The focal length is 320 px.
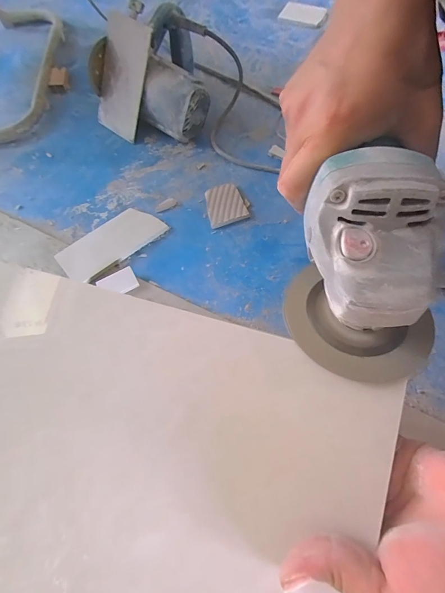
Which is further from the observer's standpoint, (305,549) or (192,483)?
(192,483)

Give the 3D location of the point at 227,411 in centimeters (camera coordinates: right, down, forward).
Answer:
(0.3, 7.6, 21.2)

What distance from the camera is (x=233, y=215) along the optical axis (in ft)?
1.640

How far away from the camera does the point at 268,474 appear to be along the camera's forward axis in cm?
19.9

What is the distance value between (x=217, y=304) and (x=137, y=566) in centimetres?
29.9

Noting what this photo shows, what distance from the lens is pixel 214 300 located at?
452 mm

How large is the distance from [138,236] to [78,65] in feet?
1.561

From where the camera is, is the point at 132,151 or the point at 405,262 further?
the point at 132,151

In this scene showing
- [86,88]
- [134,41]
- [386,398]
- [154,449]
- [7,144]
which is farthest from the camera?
[86,88]

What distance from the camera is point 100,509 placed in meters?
0.209

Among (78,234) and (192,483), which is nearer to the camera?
(192,483)

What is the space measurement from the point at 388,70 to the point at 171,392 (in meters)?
0.233

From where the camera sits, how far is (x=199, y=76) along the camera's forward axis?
66.5 centimetres

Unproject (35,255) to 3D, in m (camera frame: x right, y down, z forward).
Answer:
(-0.282, -0.061, 0.486)

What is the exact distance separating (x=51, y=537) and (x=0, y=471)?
0.058 meters

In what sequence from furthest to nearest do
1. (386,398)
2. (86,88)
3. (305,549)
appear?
(86,88) > (386,398) > (305,549)

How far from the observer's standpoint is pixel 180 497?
0.202 metres

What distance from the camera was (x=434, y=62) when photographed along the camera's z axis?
0.600ft

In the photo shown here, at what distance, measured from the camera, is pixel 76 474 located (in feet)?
0.713

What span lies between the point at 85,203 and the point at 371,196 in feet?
1.601

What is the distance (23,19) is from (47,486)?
100.2cm

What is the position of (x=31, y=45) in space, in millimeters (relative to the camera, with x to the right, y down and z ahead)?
(-413, -542, 697)

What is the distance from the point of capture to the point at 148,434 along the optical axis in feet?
0.711
